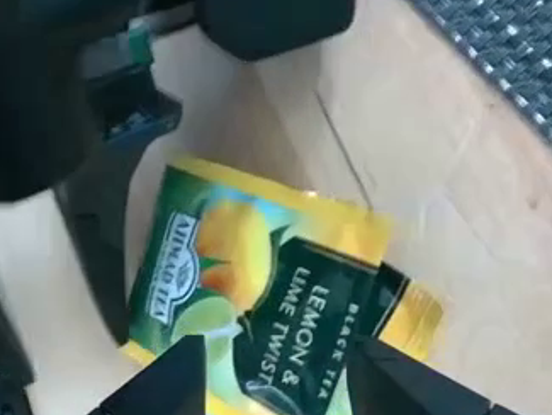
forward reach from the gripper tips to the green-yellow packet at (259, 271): 4 centimeters
